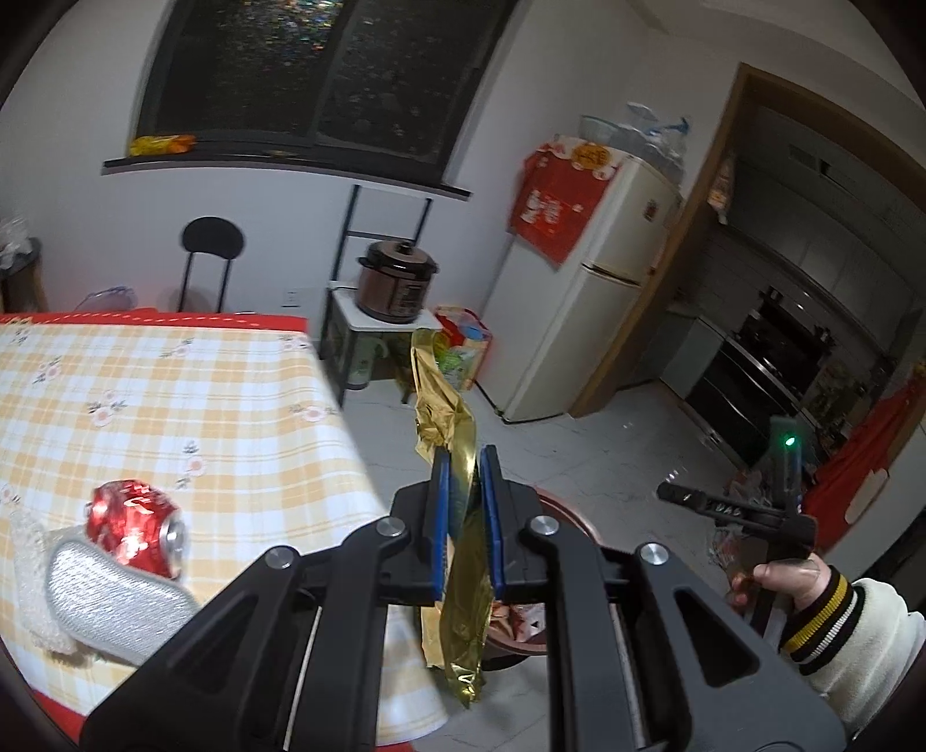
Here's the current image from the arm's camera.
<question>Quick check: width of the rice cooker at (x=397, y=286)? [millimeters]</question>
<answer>244</answer>
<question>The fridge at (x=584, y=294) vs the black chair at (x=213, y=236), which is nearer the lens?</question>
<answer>black chair</answer>
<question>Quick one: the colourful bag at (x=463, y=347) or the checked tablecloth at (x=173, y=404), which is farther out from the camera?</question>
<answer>colourful bag</answer>
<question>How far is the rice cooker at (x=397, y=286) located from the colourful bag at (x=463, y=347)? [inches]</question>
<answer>21.8</answer>
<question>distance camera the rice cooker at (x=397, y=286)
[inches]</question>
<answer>47.4</answer>
